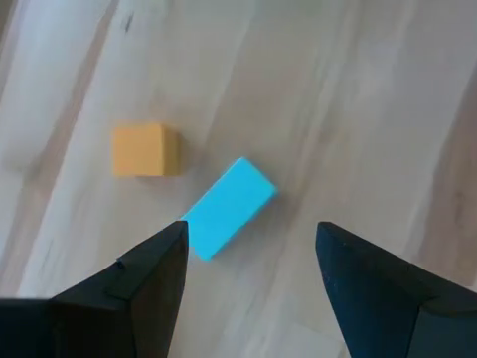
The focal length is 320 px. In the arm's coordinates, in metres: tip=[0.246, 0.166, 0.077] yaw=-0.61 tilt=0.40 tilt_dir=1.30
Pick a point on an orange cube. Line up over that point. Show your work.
Orange cube: at (144, 149)
Going straight down, the gripper lands at: (266, 217)
Error right in the image ~ -0.066 m
Error up in the image ~ 0.040 m
Image right, in the arm's axes = (cos(yaw), sin(yaw)) = (cos(-0.61), sin(-0.61)) = (0.820, -0.573)
Image up, in the arm's axes = (-sin(yaw), cos(yaw)) = (0.573, 0.820)
Move = error right * image right + error up * image up = -0.066 * (0.820, -0.573) + 0.040 * (0.573, 0.820) = (-0.031, 0.071) m
Target = tip + move = (0.246, 0.166) + (-0.031, 0.071) = (0.215, 0.237) m
Length of the move = sqrt((-0.031)**2 + 0.071**2) = 0.077 m
Already lined up (within 0.02 m)? 0.077 >= 0.02, so no
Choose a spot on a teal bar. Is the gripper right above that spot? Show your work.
Teal bar: at (227, 207)
Going straight down, the gripper lands at: (266, 217)
Error right in the image ~ -0.022 m
Error up in the image ~ 0.007 m
Image right, in the arm's axes = (cos(yaw), sin(yaw)) = (cos(-0.61), sin(-0.61)) = (0.820, -0.573)
Image up, in the arm's axes = (-sin(yaw), cos(yaw)) = (0.573, 0.820)
Move = error right * image right + error up * image up = -0.022 * (0.820, -0.573) + 0.007 * (0.573, 0.820) = (-0.014, 0.018) m
Target = tip + move = (0.246, 0.166) + (-0.014, 0.018) = (0.232, 0.184) m
Length of the move = sqrt((-0.014)**2 + 0.018**2) = 0.023 m
Lined up (within 0.02 m)? 0.023 >= 0.02, so no
